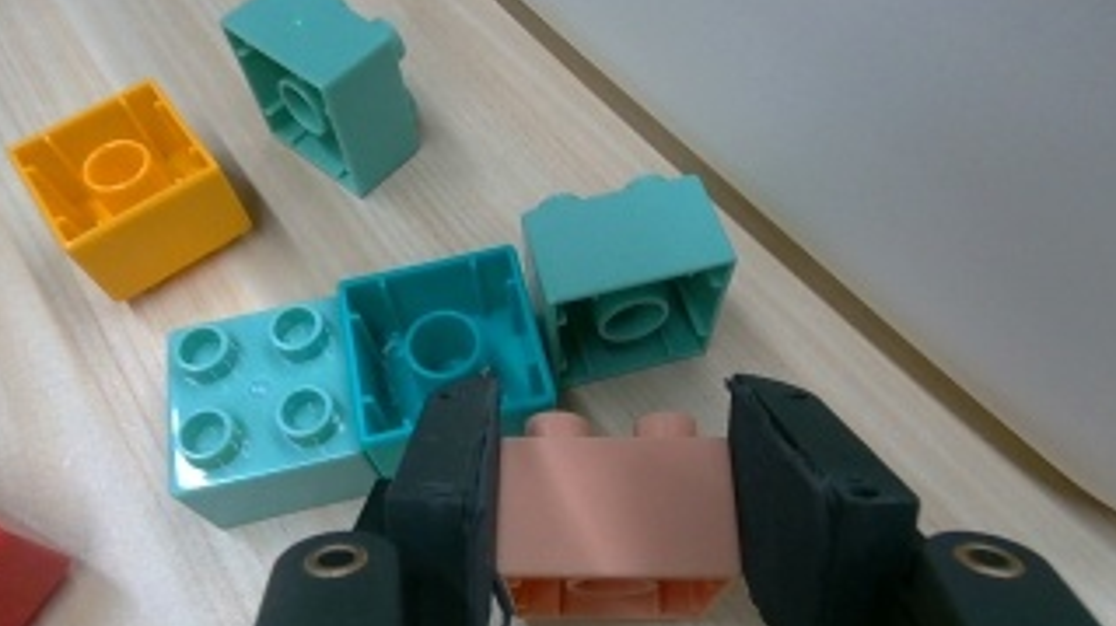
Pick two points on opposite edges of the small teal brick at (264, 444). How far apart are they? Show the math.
Physical size: about 3.5 cm
Edge pixels: (235, 318), (281, 513)
Apparent size = sqrt((281 - 235)^2 + (513 - 318)^2) = 200 px
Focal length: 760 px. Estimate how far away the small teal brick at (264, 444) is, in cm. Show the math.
Distance from the camera = focal length * physical size / apparent size = 760 * 3.5 / 200 = 13.3 cm
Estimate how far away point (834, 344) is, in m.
0.150
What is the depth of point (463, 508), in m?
0.071
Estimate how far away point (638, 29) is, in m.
0.147
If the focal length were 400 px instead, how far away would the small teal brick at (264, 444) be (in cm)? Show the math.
Distance from the camera = focal length * physical size / apparent size = 400 * 3.5 / 200 = 7.0 cm
